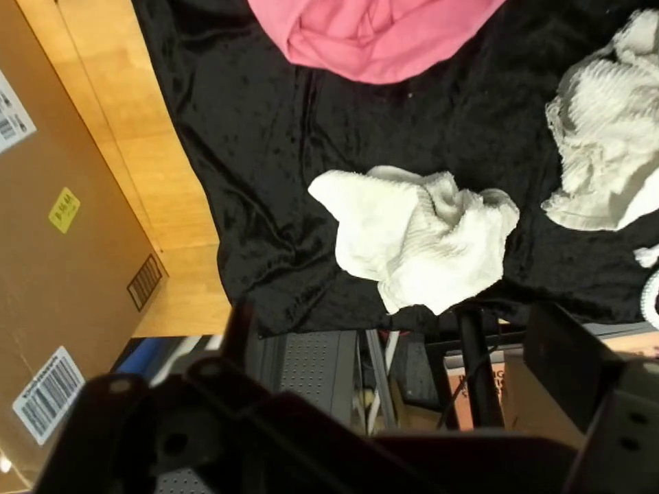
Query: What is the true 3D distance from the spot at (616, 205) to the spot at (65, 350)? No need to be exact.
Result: 54 cm
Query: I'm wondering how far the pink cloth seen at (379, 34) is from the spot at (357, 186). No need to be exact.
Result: 15 cm
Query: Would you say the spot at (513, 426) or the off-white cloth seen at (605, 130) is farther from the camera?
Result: the spot at (513, 426)
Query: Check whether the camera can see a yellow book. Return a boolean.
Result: false
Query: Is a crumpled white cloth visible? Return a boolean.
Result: true
